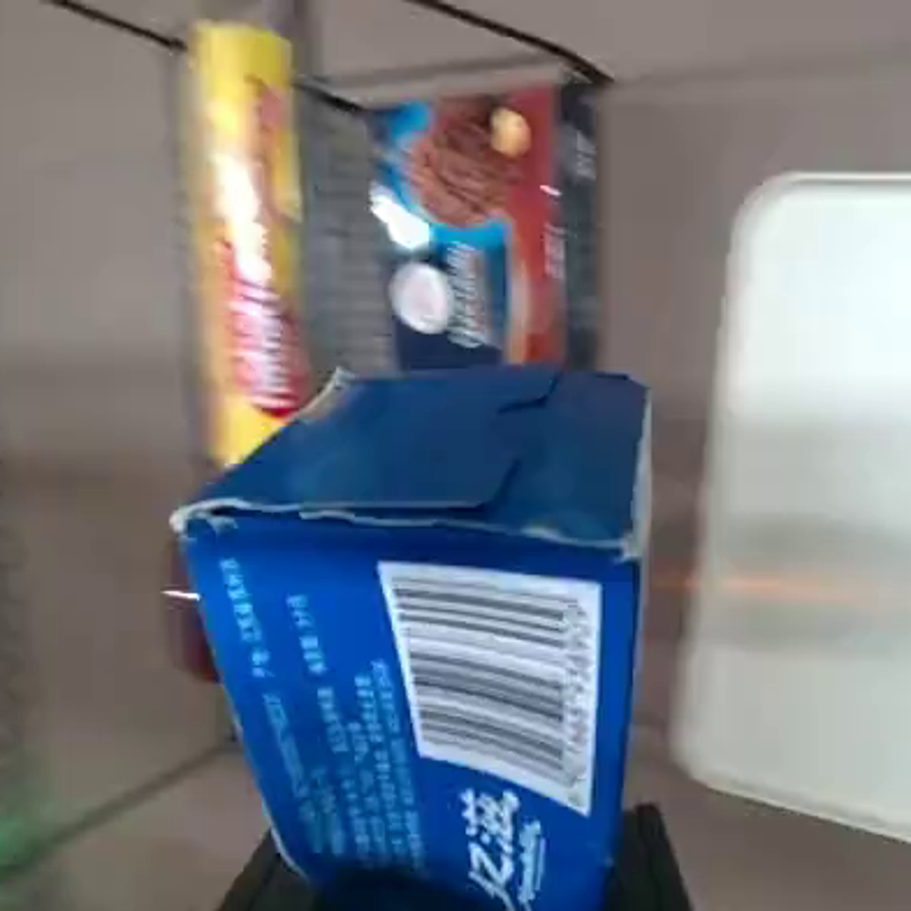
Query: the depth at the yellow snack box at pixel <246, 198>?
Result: 399 mm.
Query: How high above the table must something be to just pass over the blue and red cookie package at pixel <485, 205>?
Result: 66 mm.
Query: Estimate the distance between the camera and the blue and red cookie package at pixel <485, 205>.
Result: 516 mm.
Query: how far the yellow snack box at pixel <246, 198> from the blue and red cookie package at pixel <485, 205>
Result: 161 mm.
